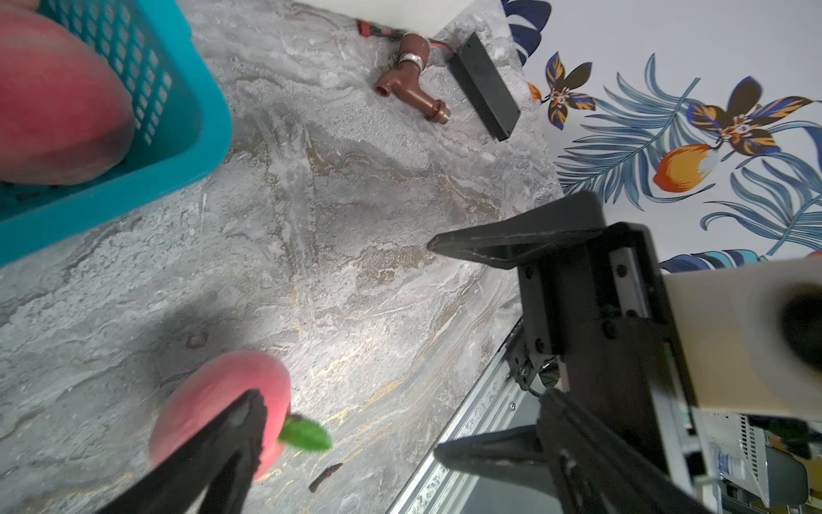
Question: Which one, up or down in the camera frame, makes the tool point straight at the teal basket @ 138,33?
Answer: In my own camera frame, to point at the teal basket @ 138,33 I have to go up.

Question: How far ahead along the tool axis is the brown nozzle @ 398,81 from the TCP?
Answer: The fingertips would draw level with the brown nozzle @ 398,81 after a forward move of 318 mm.

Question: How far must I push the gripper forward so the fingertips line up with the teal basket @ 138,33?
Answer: For the fingertips to be even with the teal basket @ 138,33, the arm must advance 117 mm.

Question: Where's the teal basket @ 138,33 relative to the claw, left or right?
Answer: To bring the tool in line with the teal basket @ 138,33, nudge it left.

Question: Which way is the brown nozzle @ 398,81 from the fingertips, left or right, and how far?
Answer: Measured sideways from the fingers, the position of the brown nozzle @ 398,81 is 7 mm to the left.

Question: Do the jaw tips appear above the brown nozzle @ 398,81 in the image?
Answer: No.

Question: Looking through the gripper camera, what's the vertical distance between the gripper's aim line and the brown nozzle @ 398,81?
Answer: Measured in the wrist cam image, the brown nozzle @ 398,81's vertical distance from the end effector's aim line is 95 mm up.

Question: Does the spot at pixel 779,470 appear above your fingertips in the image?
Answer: No.

